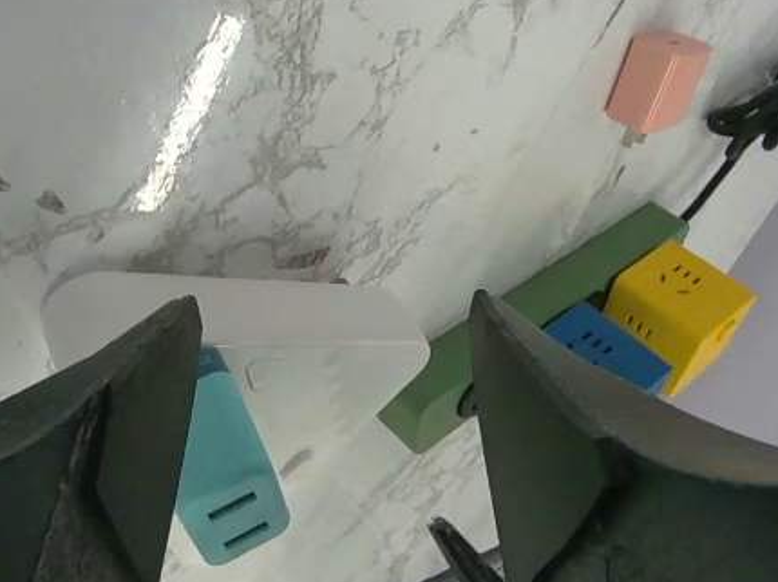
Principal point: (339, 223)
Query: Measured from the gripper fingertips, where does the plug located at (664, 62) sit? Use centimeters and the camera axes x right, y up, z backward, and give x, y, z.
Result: [15.6, 9.5, -18.6]
